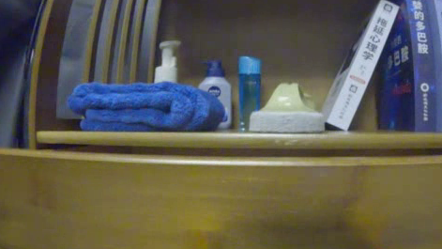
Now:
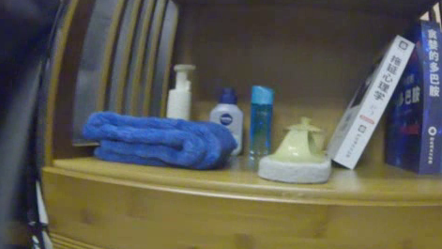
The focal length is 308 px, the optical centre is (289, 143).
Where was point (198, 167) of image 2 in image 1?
[186, 129]
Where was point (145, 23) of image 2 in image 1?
[129, 3]
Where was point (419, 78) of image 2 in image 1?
[407, 37]
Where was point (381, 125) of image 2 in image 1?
[372, 87]
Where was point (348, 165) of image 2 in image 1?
[342, 127]
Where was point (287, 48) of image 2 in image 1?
[272, 22]
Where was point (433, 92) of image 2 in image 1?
[421, 49]
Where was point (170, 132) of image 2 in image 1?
[156, 94]
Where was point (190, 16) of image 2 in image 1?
out of view
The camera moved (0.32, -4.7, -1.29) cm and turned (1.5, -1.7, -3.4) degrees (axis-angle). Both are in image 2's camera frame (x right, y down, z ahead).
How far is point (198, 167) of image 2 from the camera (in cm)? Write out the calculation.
Same point in image 1: (186, 129)
Lens distortion: too large to triangulate
Estimated depth ≈ 33.8 cm
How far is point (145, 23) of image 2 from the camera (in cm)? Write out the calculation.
Same point in image 1: (129, 3)
Lens distortion: too large to triangulate
Estimated depth ≈ 45.8 cm
